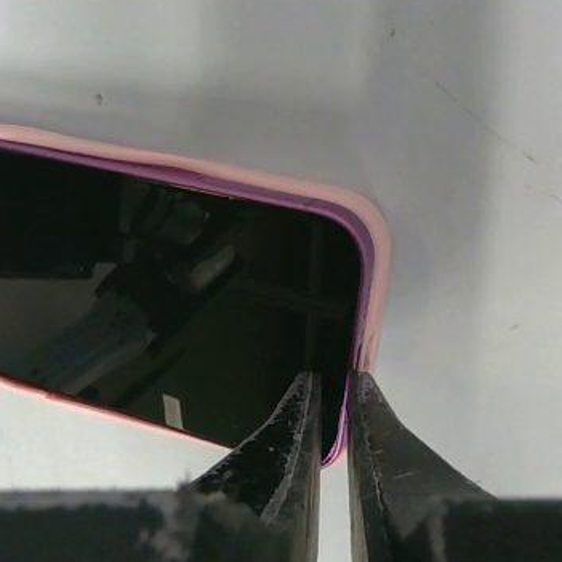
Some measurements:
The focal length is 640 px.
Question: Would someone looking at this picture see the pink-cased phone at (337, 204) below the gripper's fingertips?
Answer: no

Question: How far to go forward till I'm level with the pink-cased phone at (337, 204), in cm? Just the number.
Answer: 3.4

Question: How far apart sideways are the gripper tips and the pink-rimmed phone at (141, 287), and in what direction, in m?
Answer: left by 0.048

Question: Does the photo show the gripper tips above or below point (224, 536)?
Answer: above

